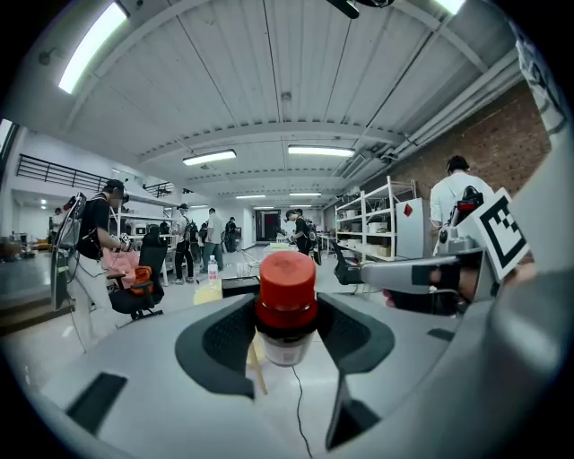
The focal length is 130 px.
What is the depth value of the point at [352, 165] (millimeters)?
2899
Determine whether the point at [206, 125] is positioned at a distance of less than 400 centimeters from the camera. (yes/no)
Yes.
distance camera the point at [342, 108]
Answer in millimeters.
1529
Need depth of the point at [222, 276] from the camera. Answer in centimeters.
301.8
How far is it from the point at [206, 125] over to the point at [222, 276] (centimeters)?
317.8
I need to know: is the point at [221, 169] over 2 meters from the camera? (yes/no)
Yes.
